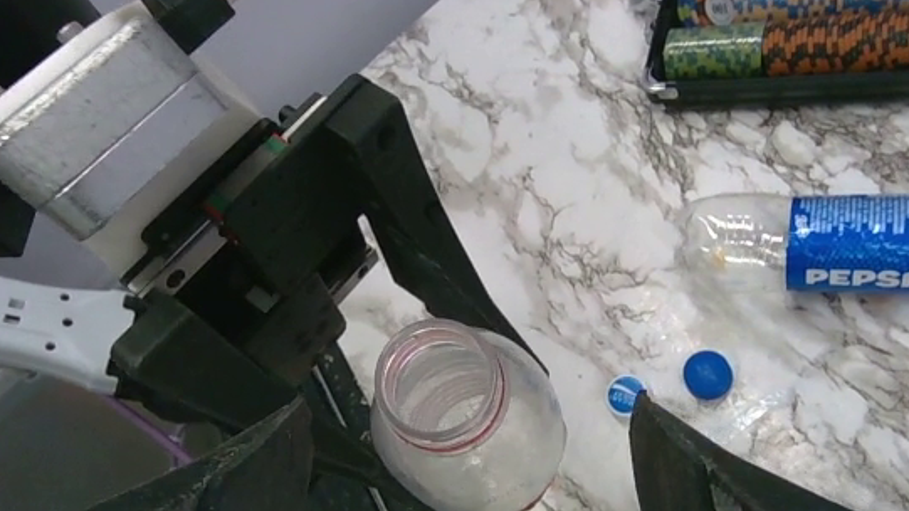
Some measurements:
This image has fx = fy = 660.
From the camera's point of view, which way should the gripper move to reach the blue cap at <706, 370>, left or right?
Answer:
Right
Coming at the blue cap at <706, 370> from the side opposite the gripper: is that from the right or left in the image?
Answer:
Right
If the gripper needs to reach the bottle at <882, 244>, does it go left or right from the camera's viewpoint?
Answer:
Right
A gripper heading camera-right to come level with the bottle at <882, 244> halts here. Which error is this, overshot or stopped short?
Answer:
Stopped short
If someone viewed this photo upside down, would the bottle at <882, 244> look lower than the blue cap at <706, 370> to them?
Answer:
Yes
